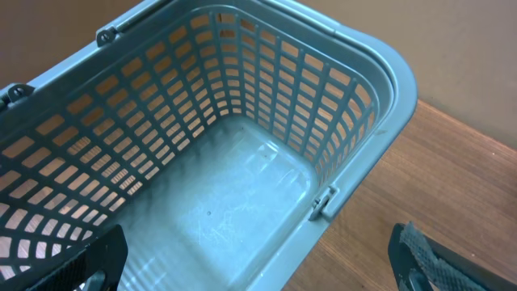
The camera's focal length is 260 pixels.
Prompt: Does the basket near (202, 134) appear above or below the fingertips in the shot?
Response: Above.

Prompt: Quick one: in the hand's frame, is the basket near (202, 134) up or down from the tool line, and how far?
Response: 12.5 centimeters down.

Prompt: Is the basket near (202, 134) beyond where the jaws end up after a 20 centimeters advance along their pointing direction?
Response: Yes.

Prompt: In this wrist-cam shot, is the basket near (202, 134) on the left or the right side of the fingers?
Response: Left.

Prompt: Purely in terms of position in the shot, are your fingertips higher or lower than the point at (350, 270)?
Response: Higher.

